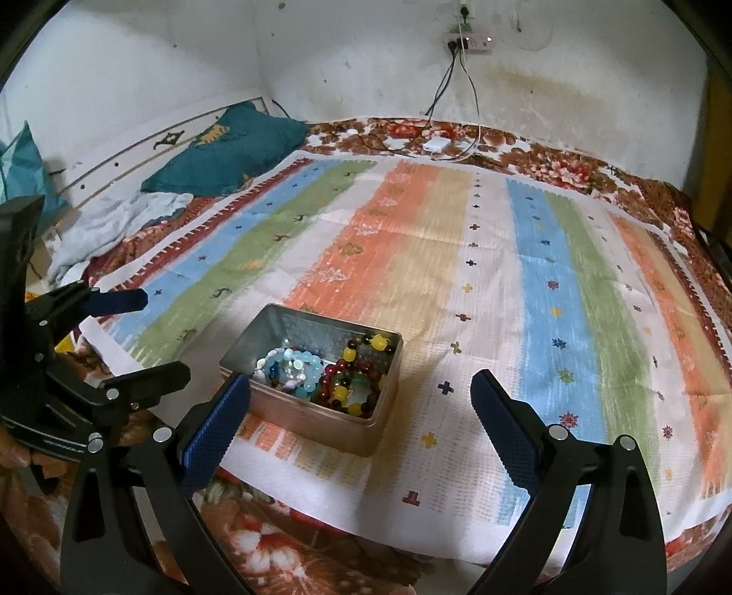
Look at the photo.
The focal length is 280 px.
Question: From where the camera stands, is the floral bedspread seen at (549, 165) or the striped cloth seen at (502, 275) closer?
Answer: The striped cloth sits closer.

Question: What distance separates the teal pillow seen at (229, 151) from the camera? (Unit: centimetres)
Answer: Approximately 74.0cm.

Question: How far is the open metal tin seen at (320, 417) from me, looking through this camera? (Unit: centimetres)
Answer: I'd estimate 19.0cm.

